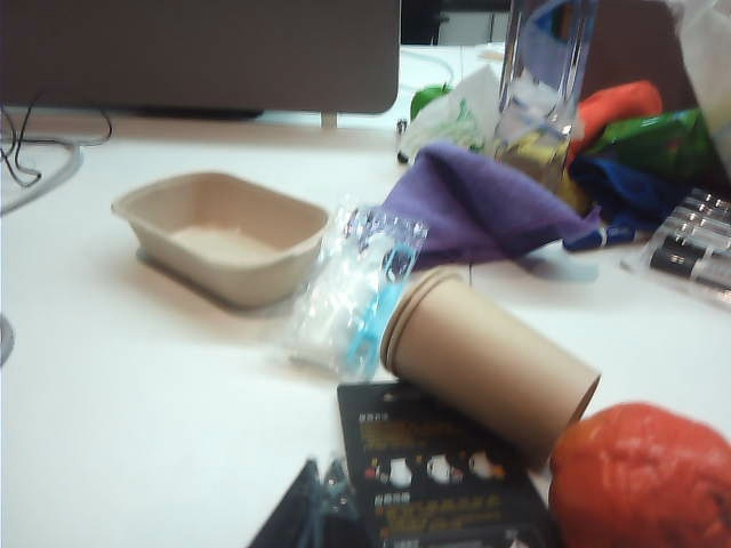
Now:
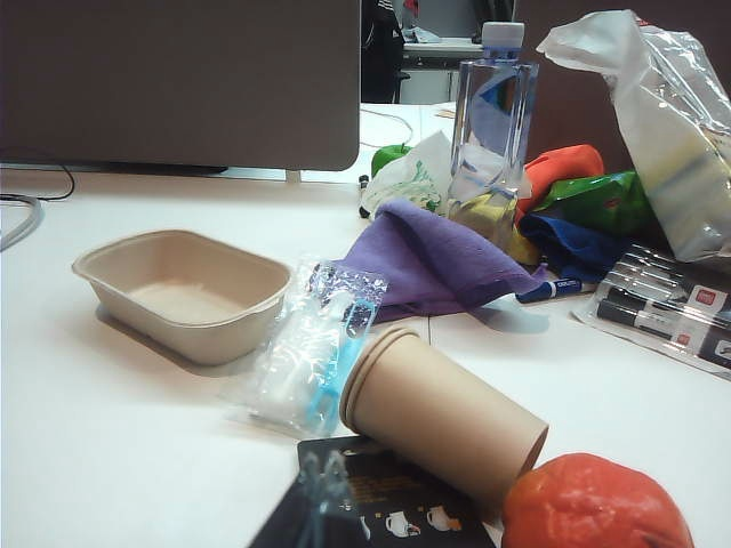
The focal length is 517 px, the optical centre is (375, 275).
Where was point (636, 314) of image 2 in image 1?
[693, 264]
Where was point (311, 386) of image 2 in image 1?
[350, 330]
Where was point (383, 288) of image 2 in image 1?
[423, 234]
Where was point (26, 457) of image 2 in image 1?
[72, 392]
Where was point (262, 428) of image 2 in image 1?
[301, 370]
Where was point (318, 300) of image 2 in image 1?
[356, 245]
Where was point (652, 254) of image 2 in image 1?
[714, 200]
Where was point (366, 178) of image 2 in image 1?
[404, 123]
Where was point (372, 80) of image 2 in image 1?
[411, 23]
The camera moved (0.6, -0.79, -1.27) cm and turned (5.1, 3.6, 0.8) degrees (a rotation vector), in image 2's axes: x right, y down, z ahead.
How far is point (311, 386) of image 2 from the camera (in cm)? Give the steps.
In image 1: (350, 330)
Lens distortion: small
With the camera's turn undone = (350, 330) rotated by (-5.1, -3.6, -0.8) degrees = (318, 378)
Shift in y = 378 − 386 = -8 px, too small to triangulate
Estimated depth ≈ 34.0 cm
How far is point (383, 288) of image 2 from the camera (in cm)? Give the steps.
In image 1: (423, 234)
Lens distortion: small
With the camera's turn undone = (423, 234) rotated by (-5.1, -3.6, -0.8) degrees = (390, 280)
Shift in y = 280 − 288 = -8 px, too small to triangulate
Estimated depth ≈ 43.2 cm
